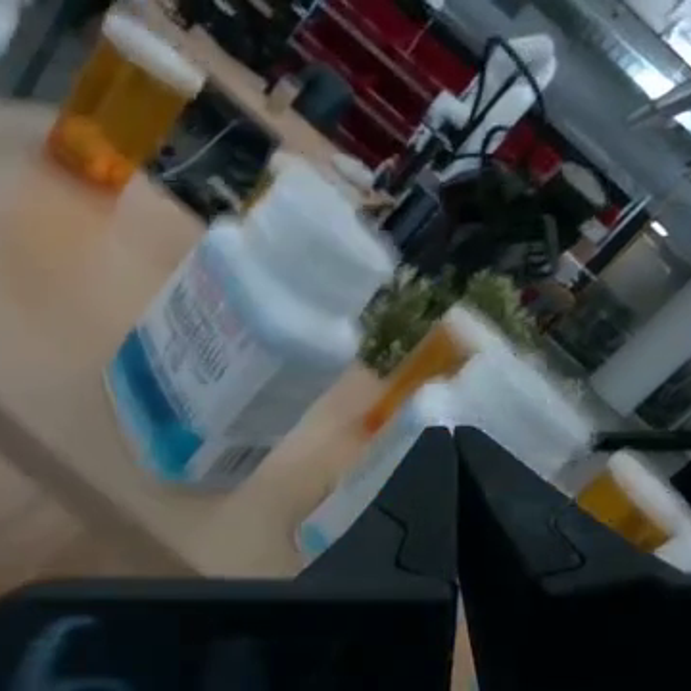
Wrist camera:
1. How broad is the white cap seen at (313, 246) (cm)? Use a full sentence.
The estimated width of the white cap seen at (313, 246) is 4.0 cm.
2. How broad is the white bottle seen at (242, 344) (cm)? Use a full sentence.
The estimated width of the white bottle seen at (242, 344) is 5.3 cm.
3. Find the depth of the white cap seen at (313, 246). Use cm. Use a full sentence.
The white cap seen at (313, 246) is at a depth of 16.1 cm.
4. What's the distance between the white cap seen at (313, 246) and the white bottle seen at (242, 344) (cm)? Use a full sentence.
The actual distance between the white cap seen at (313, 246) and the white bottle seen at (242, 344) is close to 3.1 cm.
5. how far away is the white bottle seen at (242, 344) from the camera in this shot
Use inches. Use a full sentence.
From where the picture was taken, the white bottle seen at (242, 344) is about 6.3 in away.
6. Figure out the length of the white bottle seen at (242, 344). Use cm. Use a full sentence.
The length of the white bottle seen at (242, 344) is about 9.1 cm.
